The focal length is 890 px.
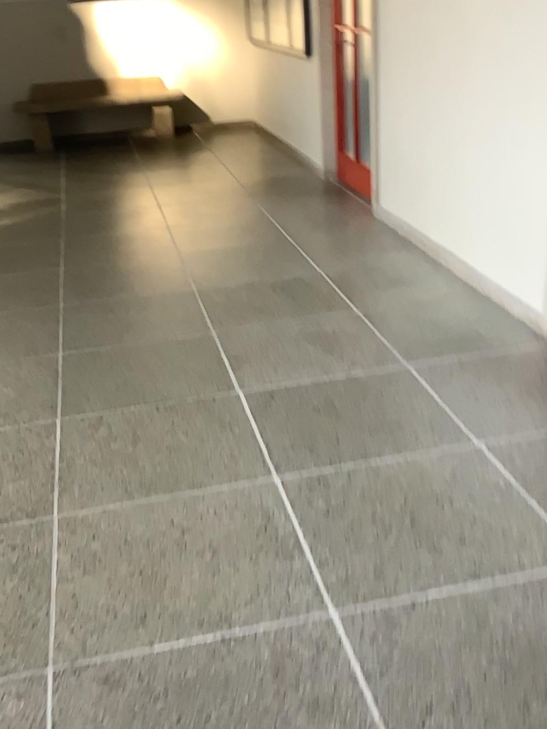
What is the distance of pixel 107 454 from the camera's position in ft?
10.1

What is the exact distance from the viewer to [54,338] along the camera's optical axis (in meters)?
4.13

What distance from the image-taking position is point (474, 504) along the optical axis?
265 cm

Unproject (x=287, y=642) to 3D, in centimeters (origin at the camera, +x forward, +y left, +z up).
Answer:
(216, -3, -67)

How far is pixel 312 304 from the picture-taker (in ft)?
14.2

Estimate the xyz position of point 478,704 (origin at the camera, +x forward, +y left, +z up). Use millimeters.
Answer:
(1931, -444, -735)

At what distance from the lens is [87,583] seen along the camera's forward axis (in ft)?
7.90

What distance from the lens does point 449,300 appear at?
14.0ft

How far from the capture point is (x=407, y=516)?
2.61 metres

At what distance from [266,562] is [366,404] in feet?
3.29

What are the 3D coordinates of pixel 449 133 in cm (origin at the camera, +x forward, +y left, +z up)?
(451, -90, 117)

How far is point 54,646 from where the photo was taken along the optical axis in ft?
7.19

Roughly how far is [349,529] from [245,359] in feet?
4.37

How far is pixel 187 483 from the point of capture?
113 inches

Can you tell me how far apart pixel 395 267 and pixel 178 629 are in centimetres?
297
